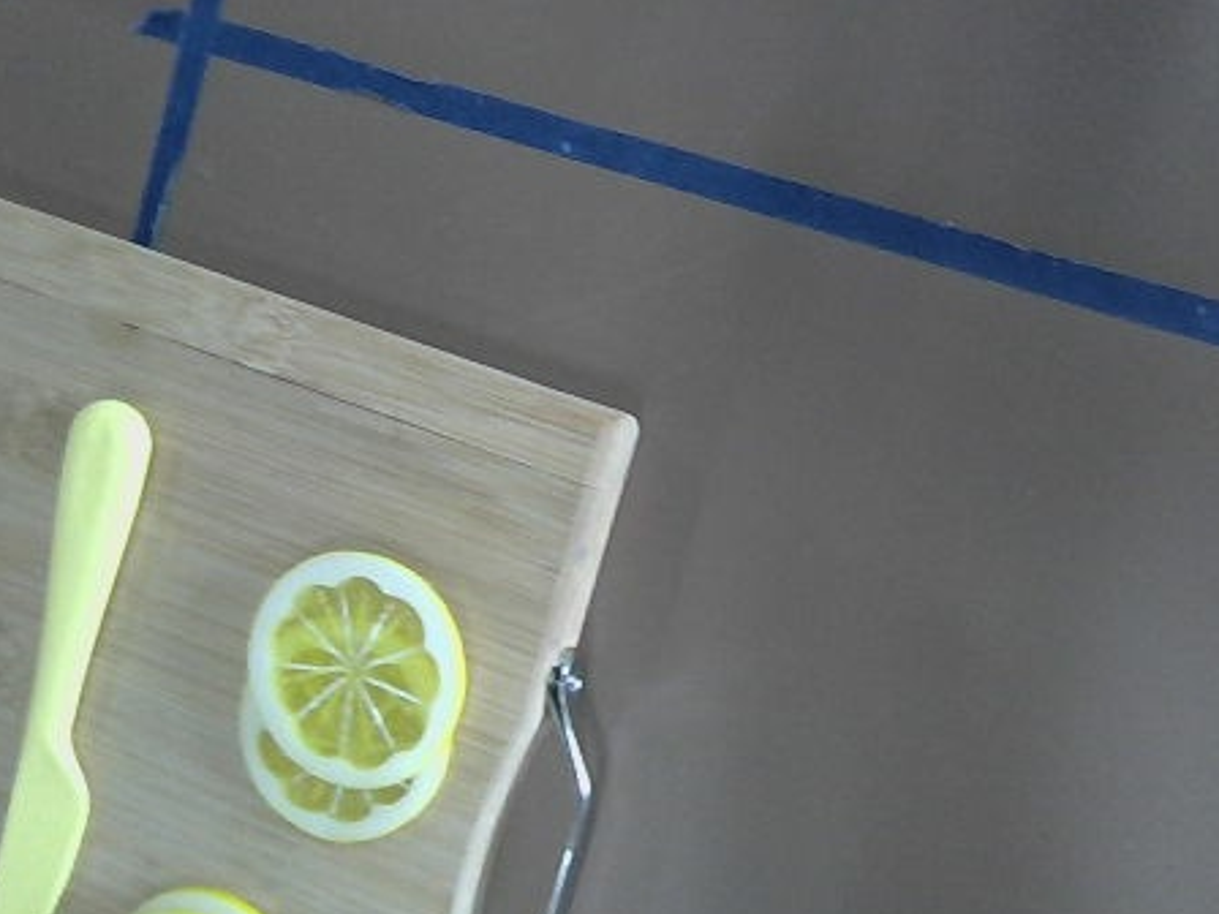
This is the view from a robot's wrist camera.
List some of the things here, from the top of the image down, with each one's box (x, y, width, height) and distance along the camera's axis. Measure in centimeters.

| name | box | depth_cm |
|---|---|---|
| yellow lemon slice | [248, 552, 220, 237] | 31.6 |
| yellow lemon slice | [239, 694, 213, 149] | 32.3 |

